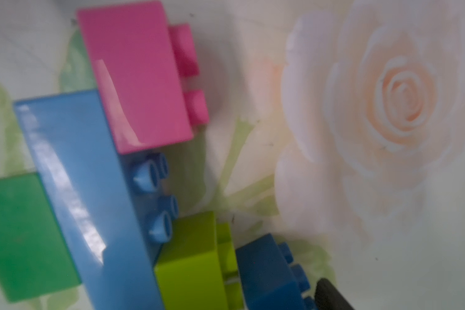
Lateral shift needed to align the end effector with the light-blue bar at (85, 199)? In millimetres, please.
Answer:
47 millimetres left
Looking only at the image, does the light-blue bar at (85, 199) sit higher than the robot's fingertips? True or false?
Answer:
true
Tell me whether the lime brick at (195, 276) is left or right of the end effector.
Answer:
left
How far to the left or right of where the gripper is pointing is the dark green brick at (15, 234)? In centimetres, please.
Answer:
7.2 centimetres left
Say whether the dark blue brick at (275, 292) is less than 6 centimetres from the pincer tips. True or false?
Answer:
true
